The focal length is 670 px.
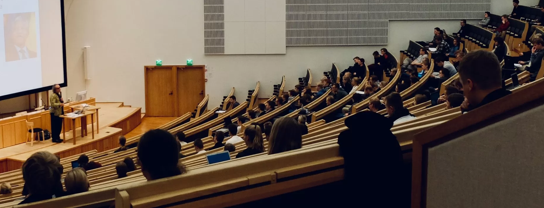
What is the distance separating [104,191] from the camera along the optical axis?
281 cm

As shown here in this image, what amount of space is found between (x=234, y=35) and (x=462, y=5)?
5.31 meters

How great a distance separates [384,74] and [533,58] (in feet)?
19.2

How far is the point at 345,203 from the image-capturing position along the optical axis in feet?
9.14

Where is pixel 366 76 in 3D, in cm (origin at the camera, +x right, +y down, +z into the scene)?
(184, -53, 1327)

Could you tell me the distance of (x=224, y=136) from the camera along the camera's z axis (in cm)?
884

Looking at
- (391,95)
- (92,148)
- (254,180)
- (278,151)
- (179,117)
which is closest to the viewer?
(254,180)

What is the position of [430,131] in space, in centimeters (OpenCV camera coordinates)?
(46, 8, 200)

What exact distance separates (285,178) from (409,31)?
13.9m

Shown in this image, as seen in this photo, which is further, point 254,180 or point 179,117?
point 179,117

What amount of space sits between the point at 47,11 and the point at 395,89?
24.6 ft

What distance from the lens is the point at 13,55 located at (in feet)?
41.5

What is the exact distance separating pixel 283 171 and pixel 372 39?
13.7m

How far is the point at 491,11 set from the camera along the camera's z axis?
628 inches

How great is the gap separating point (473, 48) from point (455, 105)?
9382mm

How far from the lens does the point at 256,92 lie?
49.5 feet

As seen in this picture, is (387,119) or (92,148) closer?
(387,119)

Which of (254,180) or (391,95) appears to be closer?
(254,180)

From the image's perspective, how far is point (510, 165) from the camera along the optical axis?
1802 mm

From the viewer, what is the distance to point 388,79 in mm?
12111

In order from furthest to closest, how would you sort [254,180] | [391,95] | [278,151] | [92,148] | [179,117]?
1. [179,117]
2. [92,148]
3. [391,95]
4. [278,151]
5. [254,180]

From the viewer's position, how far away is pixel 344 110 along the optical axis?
335 inches

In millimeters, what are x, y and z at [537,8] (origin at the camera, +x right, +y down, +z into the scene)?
(5333, -1907, 13925)
